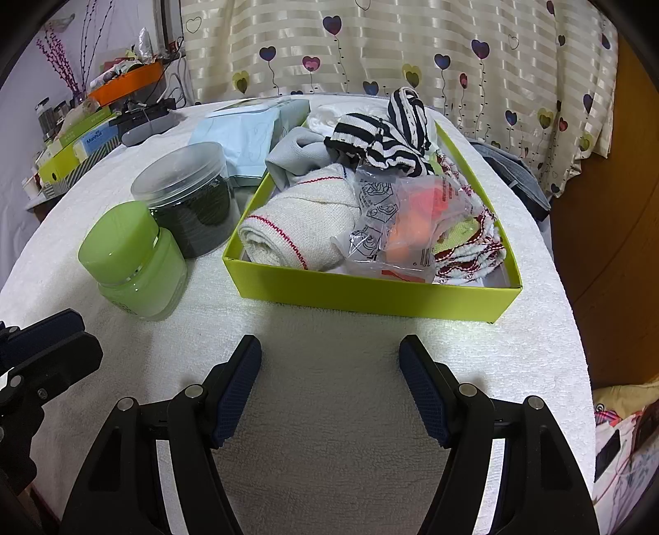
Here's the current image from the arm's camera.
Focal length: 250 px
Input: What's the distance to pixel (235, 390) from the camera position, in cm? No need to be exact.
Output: The scene depth at pixel (235, 390) is 8 cm.
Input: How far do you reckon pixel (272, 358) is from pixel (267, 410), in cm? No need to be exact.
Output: Going straight from pixel (272, 358) to pixel (267, 410) covers 3 cm.
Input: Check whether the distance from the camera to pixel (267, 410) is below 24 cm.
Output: yep
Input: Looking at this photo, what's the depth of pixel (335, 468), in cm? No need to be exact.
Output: In this image, the depth of pixel (335, 468) is roughly 9 cm.
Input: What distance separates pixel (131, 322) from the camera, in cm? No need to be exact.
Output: Looking through the camera, pixel (131, 322) is about 13 cm away.
